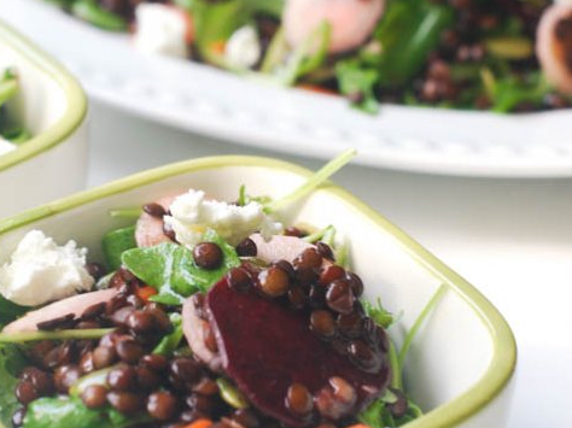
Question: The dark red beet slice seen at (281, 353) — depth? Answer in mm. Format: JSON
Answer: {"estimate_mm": 431}

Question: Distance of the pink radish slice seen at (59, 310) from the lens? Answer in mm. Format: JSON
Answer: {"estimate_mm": 448}

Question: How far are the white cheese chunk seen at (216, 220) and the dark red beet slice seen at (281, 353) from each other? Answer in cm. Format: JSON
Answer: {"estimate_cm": 4.3}

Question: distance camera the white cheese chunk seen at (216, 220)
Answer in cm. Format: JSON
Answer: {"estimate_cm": 45.9}

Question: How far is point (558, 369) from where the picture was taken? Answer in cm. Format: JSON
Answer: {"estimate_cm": 52.7}

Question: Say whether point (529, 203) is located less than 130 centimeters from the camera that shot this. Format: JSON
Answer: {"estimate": true}

